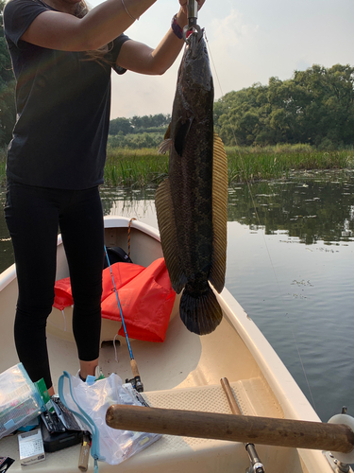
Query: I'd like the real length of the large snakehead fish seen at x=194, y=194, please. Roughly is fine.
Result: 0.7 m
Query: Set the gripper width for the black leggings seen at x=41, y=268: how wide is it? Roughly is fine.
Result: 0.3 m
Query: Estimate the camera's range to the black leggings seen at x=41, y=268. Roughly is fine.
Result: 1.7 m
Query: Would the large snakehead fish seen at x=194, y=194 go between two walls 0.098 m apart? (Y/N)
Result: N
